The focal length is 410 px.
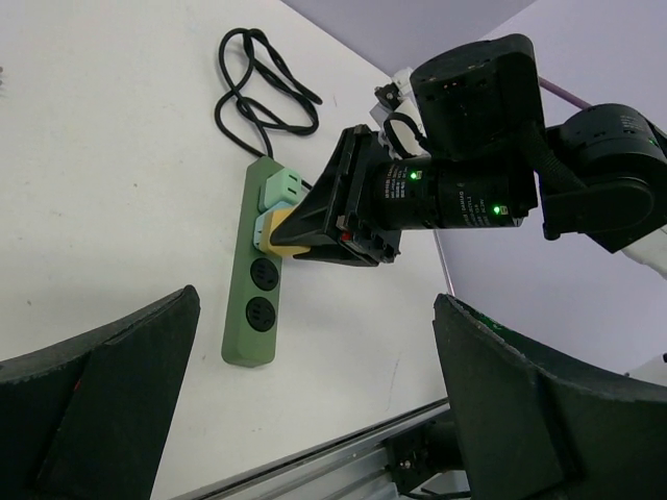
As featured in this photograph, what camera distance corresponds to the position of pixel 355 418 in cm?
50.9

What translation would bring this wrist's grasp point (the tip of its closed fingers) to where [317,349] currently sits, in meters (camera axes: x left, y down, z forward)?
(0.012, 0.101, 0.350)

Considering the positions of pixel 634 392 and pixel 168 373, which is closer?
pixel 634 392

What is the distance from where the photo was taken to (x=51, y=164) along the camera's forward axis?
343 millimetres

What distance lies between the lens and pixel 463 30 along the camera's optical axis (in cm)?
85.4

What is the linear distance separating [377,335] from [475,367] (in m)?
0.499

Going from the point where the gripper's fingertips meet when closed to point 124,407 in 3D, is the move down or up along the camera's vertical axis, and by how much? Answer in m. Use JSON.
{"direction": "down", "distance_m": 0.020}

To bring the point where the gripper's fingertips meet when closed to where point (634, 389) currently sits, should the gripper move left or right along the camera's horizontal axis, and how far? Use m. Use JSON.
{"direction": "right", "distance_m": 0.056}

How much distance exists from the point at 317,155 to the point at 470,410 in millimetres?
555

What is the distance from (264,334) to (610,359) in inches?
24.17

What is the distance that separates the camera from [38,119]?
1.138 ft

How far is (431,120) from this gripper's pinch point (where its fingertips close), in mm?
151

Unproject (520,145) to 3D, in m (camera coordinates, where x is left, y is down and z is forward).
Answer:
(-0.111, -0.063, 0.239)

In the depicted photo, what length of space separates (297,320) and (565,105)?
2.147 feet

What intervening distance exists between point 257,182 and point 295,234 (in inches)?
6.09

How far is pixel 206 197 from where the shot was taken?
451 mm

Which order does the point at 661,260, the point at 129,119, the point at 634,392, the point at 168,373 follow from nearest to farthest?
1. the point at 634,392
2. the point at 168,373
3. the point at 661,260
4. the point at 129,119

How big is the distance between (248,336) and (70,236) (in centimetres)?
17.8

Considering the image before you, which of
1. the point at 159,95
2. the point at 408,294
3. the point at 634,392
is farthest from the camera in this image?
the point at 408,294

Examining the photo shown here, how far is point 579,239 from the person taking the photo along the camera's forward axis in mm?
727

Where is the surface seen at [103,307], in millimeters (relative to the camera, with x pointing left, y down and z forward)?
(191, 46, 338)

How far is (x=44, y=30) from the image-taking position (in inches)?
14.76

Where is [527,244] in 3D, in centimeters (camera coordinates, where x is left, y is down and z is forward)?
(-38.1, -1.6, 79.0)

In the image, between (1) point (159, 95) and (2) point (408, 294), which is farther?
(2) point (408, 294)

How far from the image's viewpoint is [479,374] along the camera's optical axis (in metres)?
0.102

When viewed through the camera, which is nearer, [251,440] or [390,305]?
[251,440]

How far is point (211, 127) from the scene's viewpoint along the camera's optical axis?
487 mm
